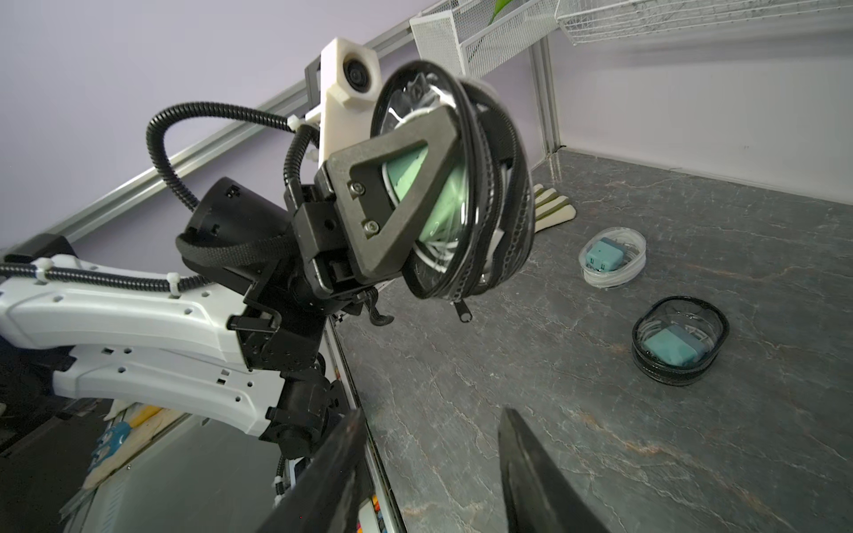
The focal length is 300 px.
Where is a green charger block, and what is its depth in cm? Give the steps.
Position in the image: (673, 345)
Opposite edges: (663, 361), (686, 331)
Size in pixels = √((686 - 663)² + (361 - 331)²) = 38 px
Physical size ≈ 4.6 cm
Depth = focal length · physical size / size in pixels = 300 · 4.6 / 38 = 36.3 cm
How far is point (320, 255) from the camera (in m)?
0.149
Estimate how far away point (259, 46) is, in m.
0.482
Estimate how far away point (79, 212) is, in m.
0.436
